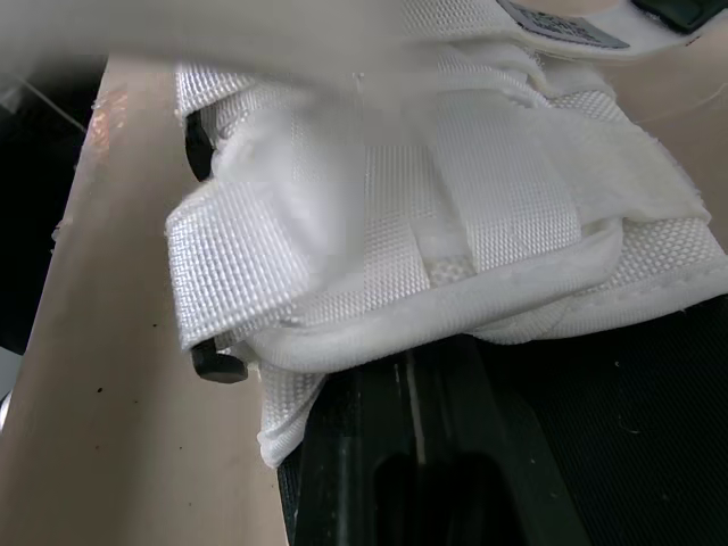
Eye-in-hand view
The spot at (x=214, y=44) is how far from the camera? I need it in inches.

3.5 inches

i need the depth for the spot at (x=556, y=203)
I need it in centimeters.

7.1 centimeters

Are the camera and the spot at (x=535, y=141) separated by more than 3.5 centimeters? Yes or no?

yes

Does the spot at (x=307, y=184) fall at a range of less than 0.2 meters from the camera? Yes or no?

yes

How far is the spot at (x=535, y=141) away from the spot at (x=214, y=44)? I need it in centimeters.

6.4 centimeters

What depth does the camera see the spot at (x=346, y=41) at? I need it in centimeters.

8.7 centimeters

